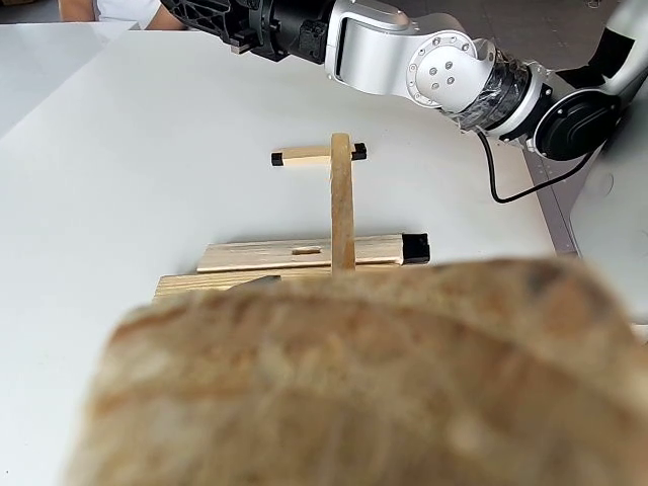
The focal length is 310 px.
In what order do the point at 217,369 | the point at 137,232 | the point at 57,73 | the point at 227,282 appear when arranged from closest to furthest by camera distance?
the point at 217,369
the point at 227,282
the point at 137,232
the point at 57,73

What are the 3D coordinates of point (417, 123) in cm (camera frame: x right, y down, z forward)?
(12.8, -21.7, 47.6)

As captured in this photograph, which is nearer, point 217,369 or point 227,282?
point 217,369

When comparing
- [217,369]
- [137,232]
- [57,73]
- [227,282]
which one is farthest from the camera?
[57,73]

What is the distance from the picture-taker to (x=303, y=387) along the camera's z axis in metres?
0.109

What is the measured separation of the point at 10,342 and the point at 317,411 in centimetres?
35.2

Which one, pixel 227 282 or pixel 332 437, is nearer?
pixel 332 437

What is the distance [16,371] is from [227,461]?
306mm

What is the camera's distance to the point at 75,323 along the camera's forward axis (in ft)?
0.969

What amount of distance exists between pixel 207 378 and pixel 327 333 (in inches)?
2.06

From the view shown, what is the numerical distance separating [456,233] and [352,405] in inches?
11.82

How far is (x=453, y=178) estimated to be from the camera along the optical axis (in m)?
0.406

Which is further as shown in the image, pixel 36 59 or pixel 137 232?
pixel 36 59

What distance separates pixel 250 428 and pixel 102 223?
0.379 meters

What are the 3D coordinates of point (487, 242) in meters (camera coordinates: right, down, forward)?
(0.172, -0.024, 0.348)

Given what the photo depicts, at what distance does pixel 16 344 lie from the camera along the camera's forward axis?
0.284 meters

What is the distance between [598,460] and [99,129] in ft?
2.108

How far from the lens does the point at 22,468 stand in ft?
0.749

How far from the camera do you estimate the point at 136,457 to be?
127mm

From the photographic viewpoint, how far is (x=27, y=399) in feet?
0.842

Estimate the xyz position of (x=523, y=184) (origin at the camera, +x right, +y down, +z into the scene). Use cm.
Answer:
(24.3, -10.1, 39.7)

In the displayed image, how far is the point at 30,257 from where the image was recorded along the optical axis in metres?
0.339

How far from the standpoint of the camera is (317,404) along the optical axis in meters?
0.102
